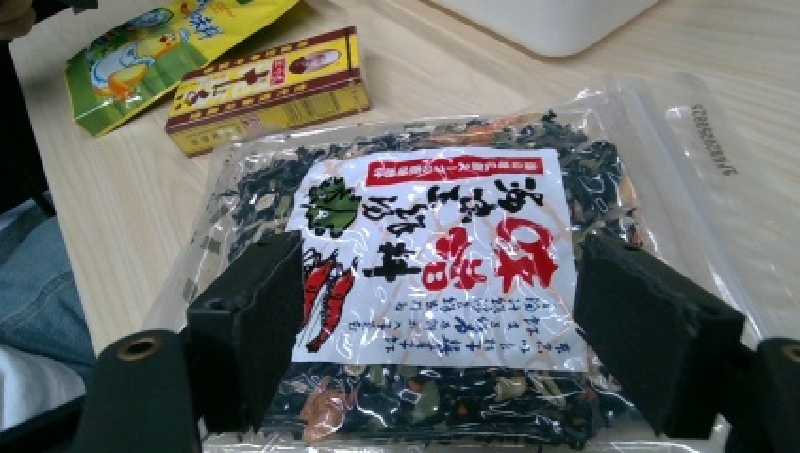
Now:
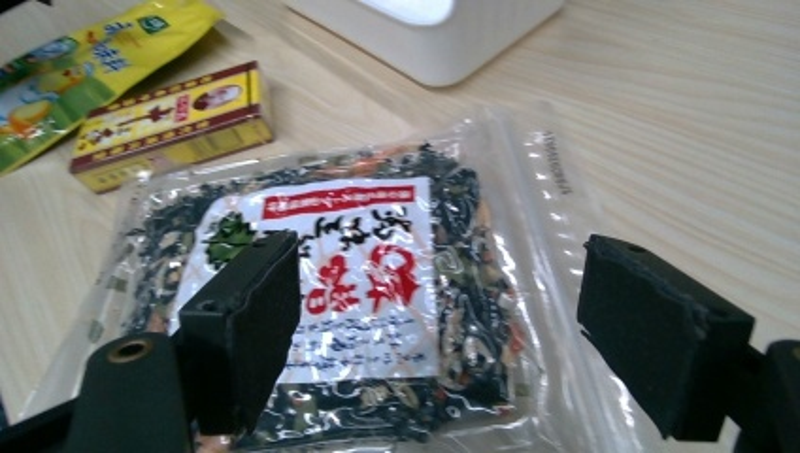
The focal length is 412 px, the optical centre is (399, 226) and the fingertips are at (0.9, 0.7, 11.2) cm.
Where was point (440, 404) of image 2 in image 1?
[593, 405]
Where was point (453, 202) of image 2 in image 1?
[589, 177]
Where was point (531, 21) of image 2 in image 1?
out of view
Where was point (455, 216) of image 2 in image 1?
[593, 191]
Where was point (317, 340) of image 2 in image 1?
[438, 319]
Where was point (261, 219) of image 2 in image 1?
[366, 185]
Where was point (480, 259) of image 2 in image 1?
[628, 241]
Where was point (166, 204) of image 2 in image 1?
[261, 167]
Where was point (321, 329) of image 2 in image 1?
[442, 307]
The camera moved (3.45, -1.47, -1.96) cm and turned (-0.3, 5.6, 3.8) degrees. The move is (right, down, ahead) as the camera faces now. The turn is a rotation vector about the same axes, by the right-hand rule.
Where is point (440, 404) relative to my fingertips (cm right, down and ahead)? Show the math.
In image 1: (593, 405)
Lens distortion: small
With the camera's turn undone = (593, 405) rotated by (0.3, -5.6, -3.8) degrees = (556, 384)
Shift in x = 556 − 440 = 116 px
Pixels from centre = 556 − 399 = 157 px
Depth = (focal length × move right − pixels from centre × move ahead) / shift = (412 × 3.45 − 157 × (-1.96)) / 116 = (1421.4 − (-307.72)) / 116 = 1729.12 / 116 = 14.9 cm
Right of the camera = (x − centre x) × depth / focal length = (440 − 399) × 14.9 / 412 = 1.5 cm
Down from the camera = (y − centre y) × depth / focal length = (404 − 226) × 14.9 / 412 = 6.4 cm
From the fingertips = (right, down, depth) − fingertips = (1.5, 6.4, 14.9) − (0.9, 0.7, 11.2) = (0.6, 5.7, 3.7) cm
If I closed now, would that point be between the fingertips? no
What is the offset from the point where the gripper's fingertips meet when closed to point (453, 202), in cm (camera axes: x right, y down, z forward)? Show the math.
In image 1: (589, 177)
Lens distortion: small
With the camera's turn undone = (589, 177) rotated by (0.3, -5.6, -3.8) degrees = (539, 166)
Shift in x = 539 − 453 = 86 px
Pixels from centre = 539 − 399 = 140 px
Depth = (focal length × move right − pixels from centre × move ahead) / shift = (412 × 3.45 − 140 × (-1.96)) / 86 = (1421.4 − (-274.4)) / 86 = 1695.8 / 86 = 19.7 cm
Right of the camera = (x − centre x) × depth / focal length = (453 − 399) × 19.7 / 412 = 2.6 cm
Down from the camera = (y − centre y) × depth / focal length = (202 − 226) × 19.7 / 412 = -1.1 cm
From the fingertips = (right, down, depth) − fingertips = (2.6, -1.1, 19.7) − (0.9, 0.7, 11.2) = (1.7, -1.8, 8.5) cm
If I closed now, would that point be between the fingertips? no
